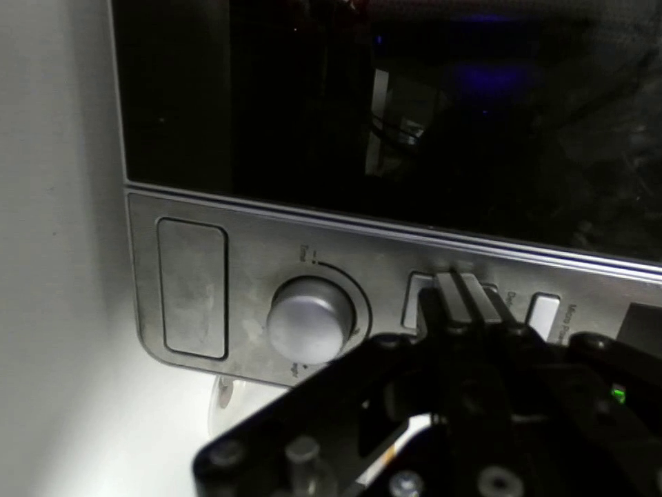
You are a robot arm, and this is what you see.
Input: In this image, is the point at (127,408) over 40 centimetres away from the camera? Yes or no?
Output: No.
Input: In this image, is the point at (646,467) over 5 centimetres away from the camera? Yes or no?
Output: Yes.
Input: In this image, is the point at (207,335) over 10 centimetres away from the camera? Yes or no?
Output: Yes.
